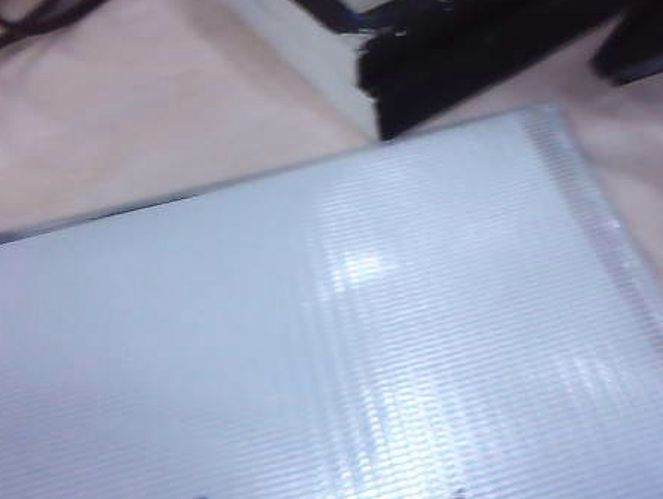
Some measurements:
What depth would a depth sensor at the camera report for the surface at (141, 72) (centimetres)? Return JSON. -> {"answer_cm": 39.4}
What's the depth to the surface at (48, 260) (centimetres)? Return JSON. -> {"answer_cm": 31.3}
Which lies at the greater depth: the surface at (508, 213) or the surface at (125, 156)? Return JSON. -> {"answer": "surface at (125, 156)"}
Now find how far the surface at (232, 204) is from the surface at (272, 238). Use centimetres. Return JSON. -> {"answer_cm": 3.0}
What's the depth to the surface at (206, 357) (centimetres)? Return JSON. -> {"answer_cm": 27.0}
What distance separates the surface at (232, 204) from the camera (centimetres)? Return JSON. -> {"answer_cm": 32.1}
